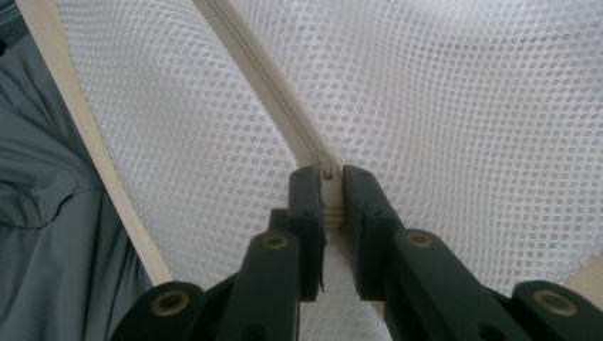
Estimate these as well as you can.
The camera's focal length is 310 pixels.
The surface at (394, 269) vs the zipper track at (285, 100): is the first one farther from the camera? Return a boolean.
false
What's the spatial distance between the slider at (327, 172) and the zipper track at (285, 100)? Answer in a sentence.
In the real scene, the slider at (327, 172) and the zipper track at (285, 100) are separated by 3.8 centimetres, point to point.
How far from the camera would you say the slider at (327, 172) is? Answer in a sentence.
From the lens, the slider at (327, 172) is about 10.8 centimetres away.
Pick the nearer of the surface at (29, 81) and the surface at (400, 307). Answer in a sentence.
Comparing the surface at (29, 81) with the surface at (400, 307), the nearer to the camera is the surface at (400, 307).
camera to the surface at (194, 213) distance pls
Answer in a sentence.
From the lens, the surface at (194, 213) is about 12.6 centimetres away.
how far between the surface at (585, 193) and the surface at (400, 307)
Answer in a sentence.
The distance of the surface at (585, 193) from the surface at (400, 307) is about 12.6 centimetres.
